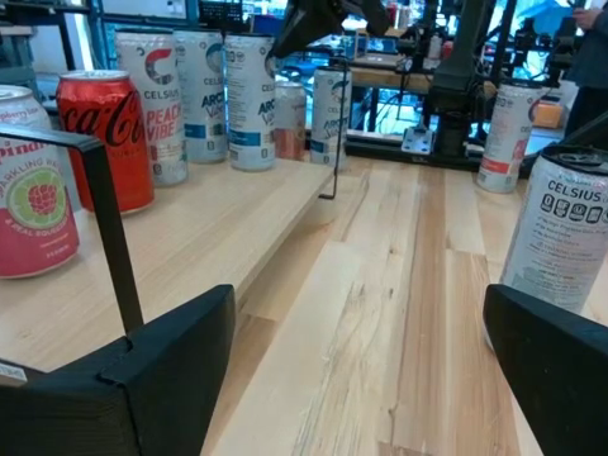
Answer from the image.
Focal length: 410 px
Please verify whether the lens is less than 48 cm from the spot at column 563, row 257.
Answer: yes
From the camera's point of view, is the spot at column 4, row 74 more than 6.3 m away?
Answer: no
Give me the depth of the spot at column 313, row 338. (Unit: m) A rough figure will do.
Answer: Roughly 0.32 m.
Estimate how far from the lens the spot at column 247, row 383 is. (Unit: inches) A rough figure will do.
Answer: It's roughly 11 in from the lens.
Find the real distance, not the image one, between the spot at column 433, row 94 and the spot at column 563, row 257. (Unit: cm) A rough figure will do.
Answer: I get 48 cm.
